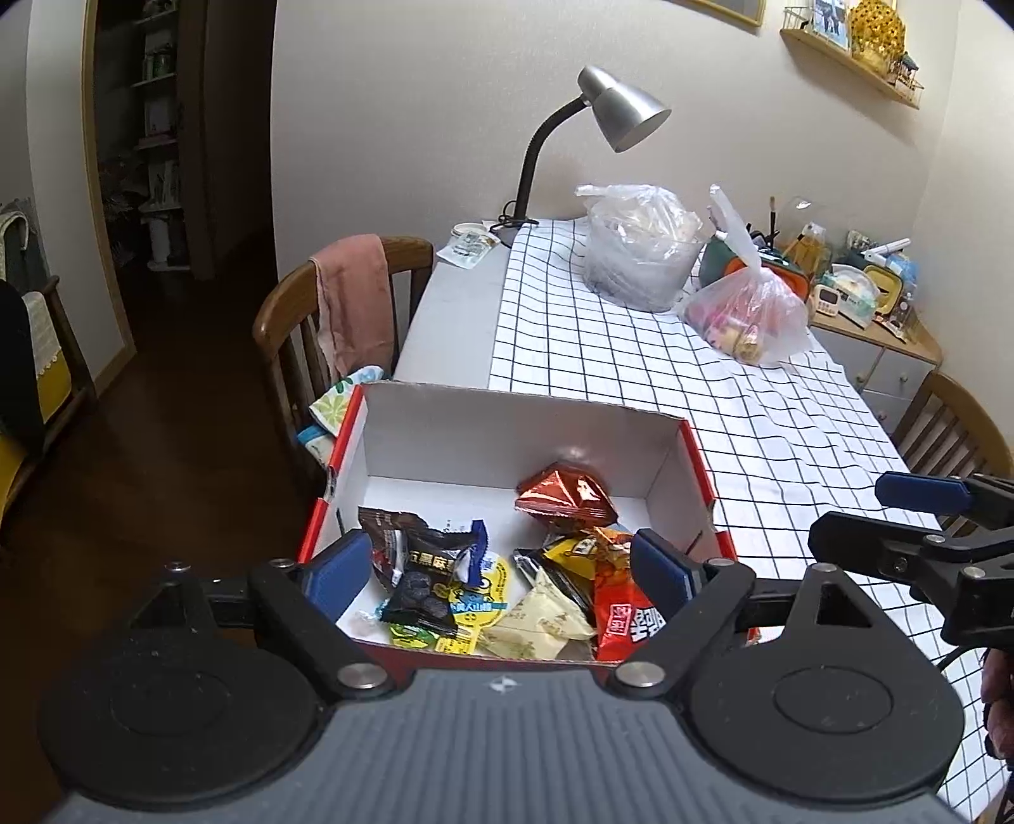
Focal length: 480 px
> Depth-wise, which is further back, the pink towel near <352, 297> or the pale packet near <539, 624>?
The pink towel
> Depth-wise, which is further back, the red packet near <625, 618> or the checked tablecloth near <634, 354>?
The checked tablecloth
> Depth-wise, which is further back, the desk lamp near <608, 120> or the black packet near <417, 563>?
The desk lamp
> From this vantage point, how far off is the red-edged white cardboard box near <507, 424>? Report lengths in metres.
0.397 m
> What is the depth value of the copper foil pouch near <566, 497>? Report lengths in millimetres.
367 mm
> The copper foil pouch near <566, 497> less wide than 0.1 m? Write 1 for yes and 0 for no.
1
